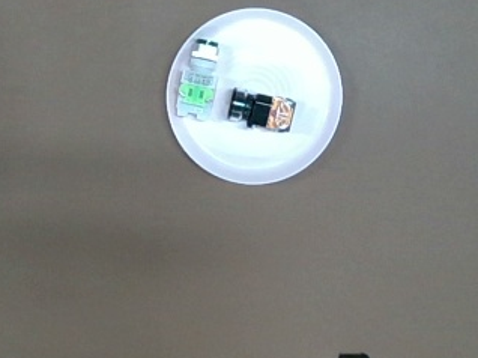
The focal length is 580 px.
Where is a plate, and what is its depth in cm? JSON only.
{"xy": [272, 54], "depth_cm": 61.7}
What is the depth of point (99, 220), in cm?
65.4
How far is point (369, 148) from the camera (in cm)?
62.6
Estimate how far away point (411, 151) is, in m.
0.623
